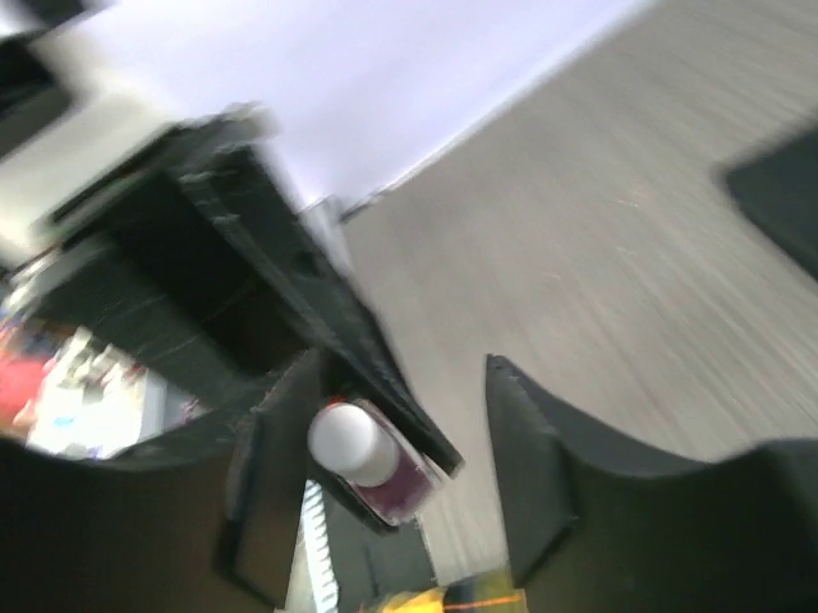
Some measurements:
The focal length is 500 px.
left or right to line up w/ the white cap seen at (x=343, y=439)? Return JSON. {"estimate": "left"}
